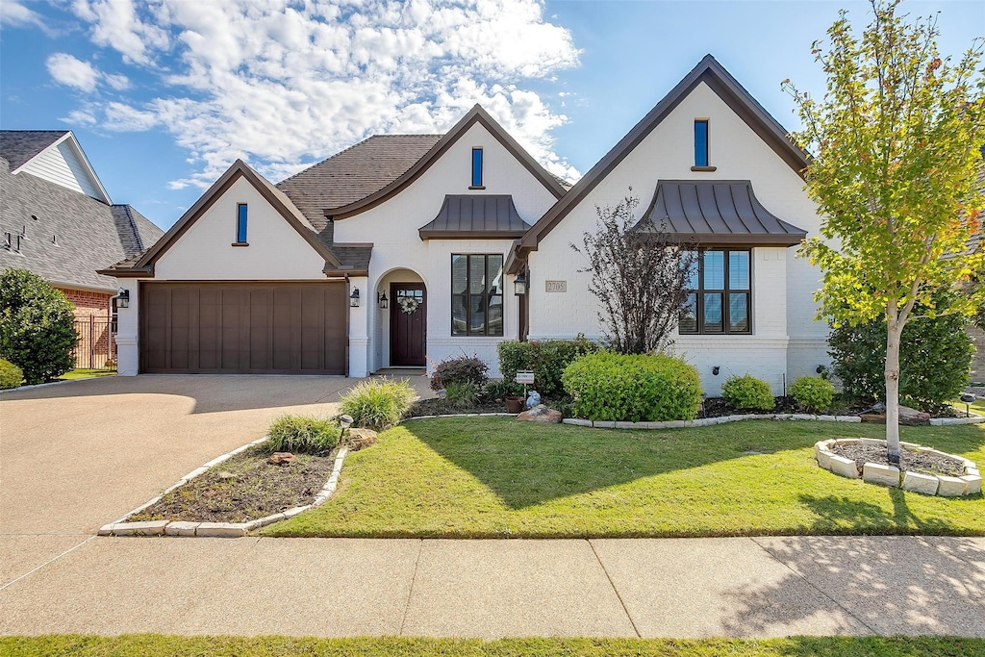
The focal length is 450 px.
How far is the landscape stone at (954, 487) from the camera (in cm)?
455.9
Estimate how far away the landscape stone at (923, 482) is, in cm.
464.8
